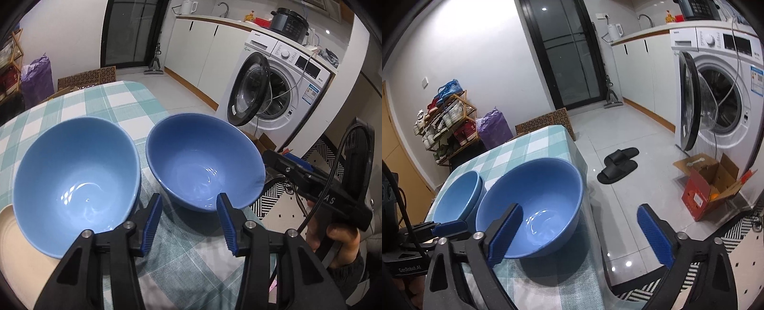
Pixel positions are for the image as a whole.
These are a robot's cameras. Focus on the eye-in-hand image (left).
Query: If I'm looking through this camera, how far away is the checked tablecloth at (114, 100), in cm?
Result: 35.8 centimeters.
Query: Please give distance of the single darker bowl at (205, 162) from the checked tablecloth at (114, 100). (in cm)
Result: 31.4 centimeters.
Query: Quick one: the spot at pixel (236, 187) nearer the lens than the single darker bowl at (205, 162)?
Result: Yes.
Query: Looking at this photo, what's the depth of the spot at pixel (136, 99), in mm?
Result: 383 millimeters.
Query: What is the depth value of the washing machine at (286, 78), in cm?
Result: 64.8 centimeters.
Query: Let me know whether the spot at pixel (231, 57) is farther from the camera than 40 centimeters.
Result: Yes.
